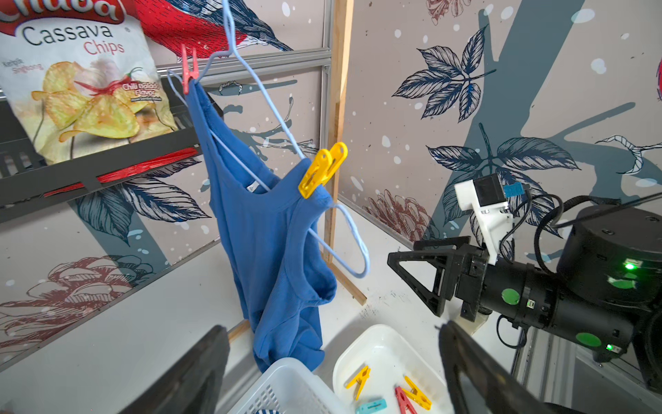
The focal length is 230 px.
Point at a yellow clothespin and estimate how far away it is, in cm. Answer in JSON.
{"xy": [323, 169], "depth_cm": 17.0}
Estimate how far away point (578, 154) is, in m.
0.423
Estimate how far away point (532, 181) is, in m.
0.487
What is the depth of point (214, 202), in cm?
36.7
